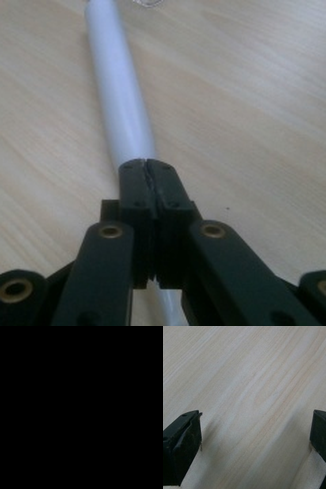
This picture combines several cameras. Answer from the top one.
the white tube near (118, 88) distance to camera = 6.5 inches
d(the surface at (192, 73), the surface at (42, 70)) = 4.1 inches
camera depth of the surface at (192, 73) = 8.1 inches
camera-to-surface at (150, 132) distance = 6.4 inches
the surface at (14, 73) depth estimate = 7.5 inches
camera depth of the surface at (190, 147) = 6.9 inches
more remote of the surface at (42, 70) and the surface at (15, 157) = the surface at (42, 70)
